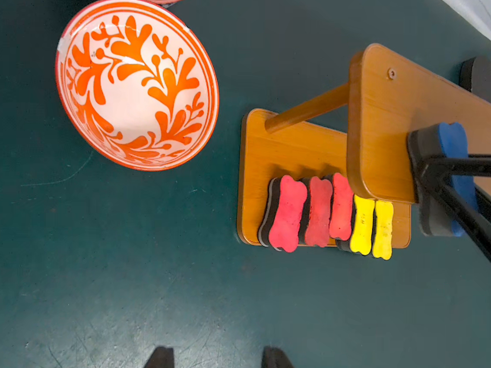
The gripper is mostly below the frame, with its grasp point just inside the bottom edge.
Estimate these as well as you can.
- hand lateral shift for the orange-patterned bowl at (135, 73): 0.07 m left
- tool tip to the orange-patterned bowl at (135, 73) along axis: 0.20 m
